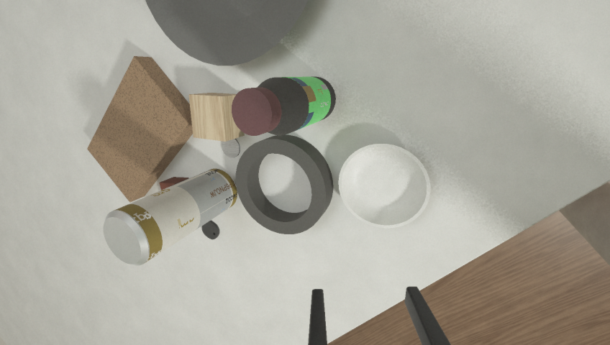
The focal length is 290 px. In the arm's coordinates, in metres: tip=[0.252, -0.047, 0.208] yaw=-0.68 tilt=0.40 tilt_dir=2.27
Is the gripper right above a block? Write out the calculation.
Block: pixel (213, 116)
Spot straight below the gripper: (403, 172)
Error right in the image ≈ -0.185 m
Error up in the image ≈ 0.052 m
Image right, in the arm's axes = (cos(yaw), sin(yaw)) = (cos(-0.68), sin(-0.68)) = (0.778, -0.629)
Image up, in the arm's axes = (-sin(yaw), cos(yaw)) = (0.629, 0.778)
Move = error right * image right + error up * image up = -0.185 * (0.778, -0.629) + 0.052 * (0.629, 0.778) = (-0.111, 0.157) m
New position = tip + move = (0.252, -0.047) + (-0.111, 0.157) = (0.141, 0.110) m
Distance to move = sqrt((-0.111)^2 + 0.157^2) = 0.192 m
Lined up (within 0.02 m)? 0.192 >= 0.02, so no
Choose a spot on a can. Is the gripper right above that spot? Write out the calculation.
Can: pixel (167, 215)
Spot straight below the gripper: (403, 172)
Error right in the image ≈ -0.192 m
Error up in the image ≈ -0.028 m
Image right, in the arm's axes = (cos(yaw), sin(yaw)) = (cos(-0.68), sin(-0.68)) = (0.778, -0.629)
Image up, in the arm's axes = (-sin(yaw), cos(yaw)) = (0.629, 0.778)
Move = error right * image right + error up * image up = -0.192 * (0.778, -0.629) + (-0.028) * (0.629, 0.778) = (-0.167, 0.099) m
New position = tip + move = (0.252, -0.047) + (-0.167, 0.099) = (0.085, 0.052) m
Distance to move = sqrt((-0.167)^2 + 0.099^2) = 0.194 m
Lined up (within 0.02 m)? 0.194 >= 0.02, so no
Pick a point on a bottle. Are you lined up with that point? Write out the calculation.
Bottle: pixel (283, 105)
Spot straight below the gripper: (403, 172)
Error right in the image ≈ -0.072 m
Error up in the image ≈ 0.069 m
Image right, in the arm's axes = (cos(yaw), sin(yaw)) = (cos(-0.68), sin(-0.68)) = (0.778, -0.629)
Image up, in the arm's axes = (-sin(yaw), cos(yaw)) = (0.629, 0.778)
Move = error right * image right + error up * image up = -0.072 * (0.778, -0.629) + 0.069 * (0.629, 0.778) = (-0.013, 0.099) m
New position = tip + move = (0.252, -0.047) + (-0.013, 0.099) = (0.239, 0.052) m
Distance to move = sqrt((-0.013)^2 + 0.099^2) = 0.100 m
Lined up (within 0.02 m)? 0.100 >= 0.02, so no
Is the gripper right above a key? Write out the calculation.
Key: pixel (211, 230)
Spot straight below the gripper: (403, 172)
Error right in the image ≈ -0.240 m
Error up in the image ≈ -0.104 m
Image right, in the arm's axes = (cos(yaw), sin(yaw)) = (cos(-0.68), sin(-0.68)) = (0.778, -0.629)
Image up, in the arm's axes = (-sin(yaw), cos(yaw)) = (0.629, 0.778)
Move = error right * image right + error up * image up = -0.240 * (0.778, -0.629) + (-0.104) * (0.629, 0.778) = (-0.252, 0.070) m
New position = tip + move = (0.252, -0.047) + (-0.252, 0.070) = (0.000, 0.023) m
Distance to move = sqrt((-0.252)^2 + 0.070^2) = 0.262 m
Lined up (within 0.02 m)? 0.262 >= 0.02, so no
